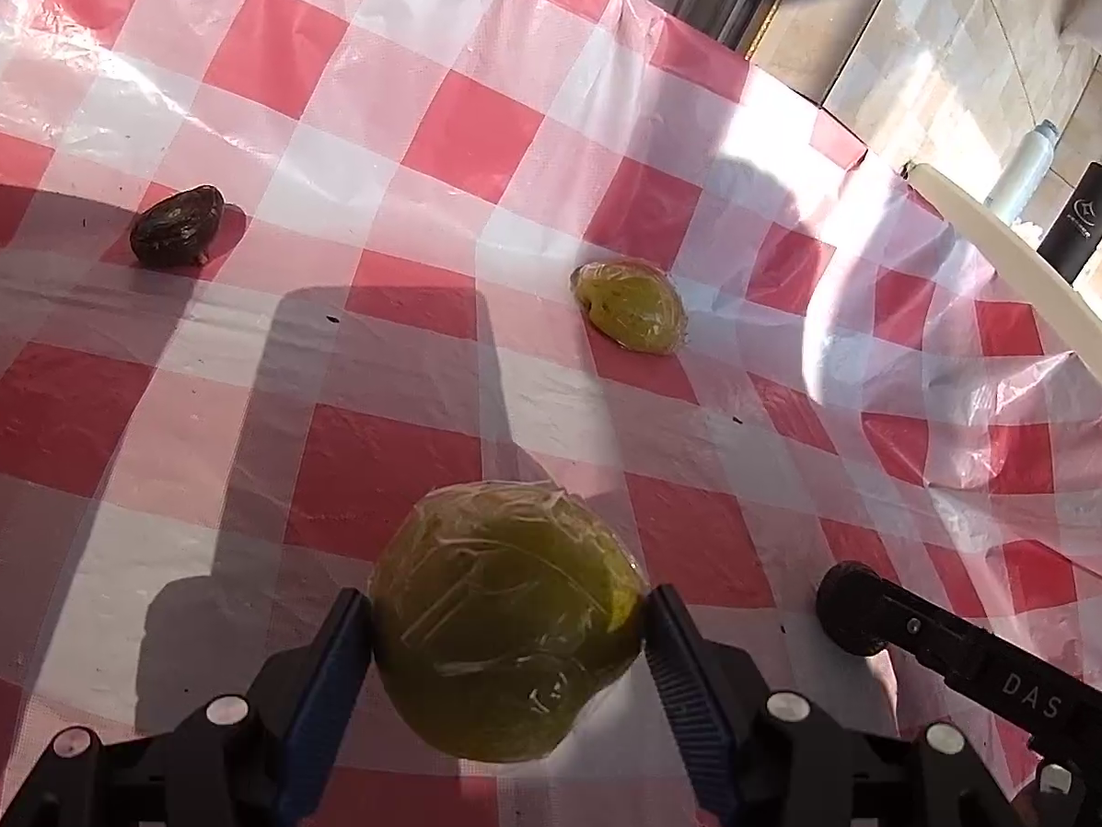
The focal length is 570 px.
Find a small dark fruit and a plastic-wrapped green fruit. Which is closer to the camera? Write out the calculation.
Small dark fruit: pixel (179, 224), depth ≈ 18.0 cm
Plastic-wrapped green fruit: pixel (509, 636), depth ≈ 9.7 cm
Depths: 9.7 < 18.0
Closer to the camera: plastic-wrapped green fruit
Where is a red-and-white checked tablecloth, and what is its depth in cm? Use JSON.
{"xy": [422, 130], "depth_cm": 24.3}
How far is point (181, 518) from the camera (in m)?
0.132
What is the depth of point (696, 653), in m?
0.092
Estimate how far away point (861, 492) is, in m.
0.288
